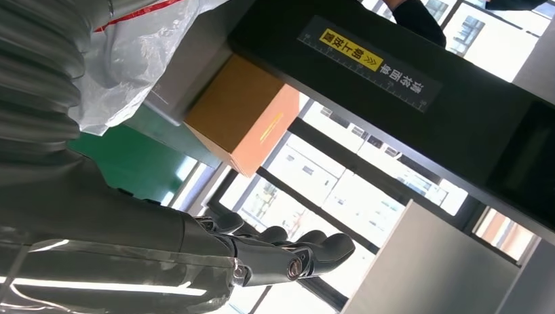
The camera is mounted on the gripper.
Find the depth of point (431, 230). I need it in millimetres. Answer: 2605 mm.
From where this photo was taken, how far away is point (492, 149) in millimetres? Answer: 369 mm.
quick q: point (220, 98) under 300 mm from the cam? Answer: Nope.
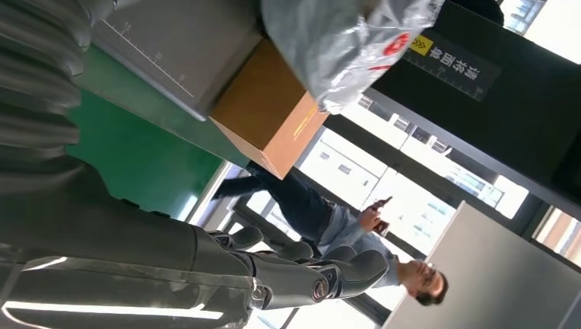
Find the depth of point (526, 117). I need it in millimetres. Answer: 365 mm.
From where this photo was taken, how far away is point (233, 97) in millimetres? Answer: 514 mm.
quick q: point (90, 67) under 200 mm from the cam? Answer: Nope.
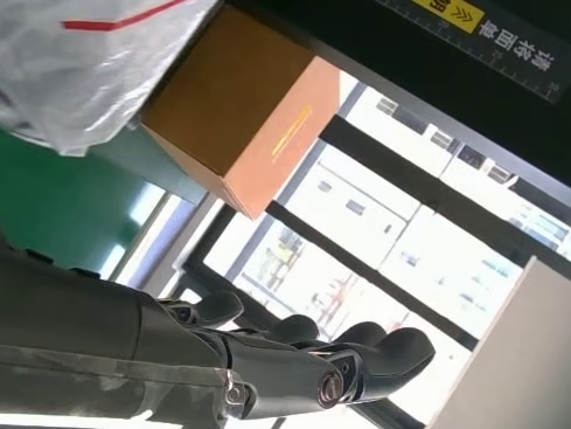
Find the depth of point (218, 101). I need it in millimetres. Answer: 506 mm.
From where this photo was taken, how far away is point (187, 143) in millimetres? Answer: 510 mm.
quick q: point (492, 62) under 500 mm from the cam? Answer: Yep.
